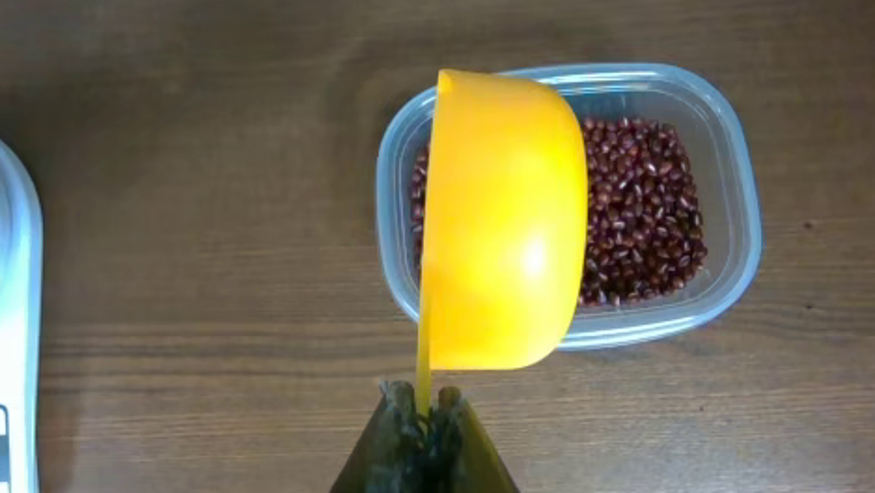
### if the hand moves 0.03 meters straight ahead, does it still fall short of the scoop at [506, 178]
no

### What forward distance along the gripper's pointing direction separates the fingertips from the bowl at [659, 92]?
roughly 195 millimeters

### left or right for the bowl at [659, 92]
right

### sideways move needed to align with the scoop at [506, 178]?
right: 12 millimeters

